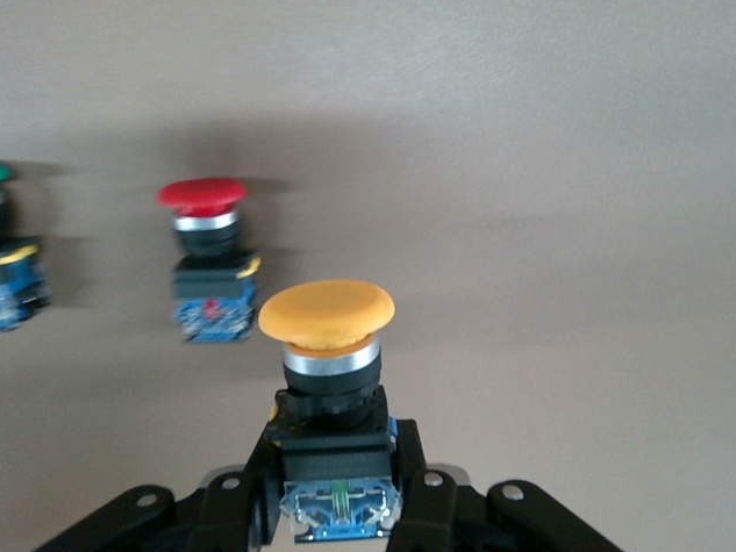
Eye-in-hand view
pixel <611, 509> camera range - 32.3 cm
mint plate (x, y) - Can't see any mint plate
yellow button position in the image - <328, 317>
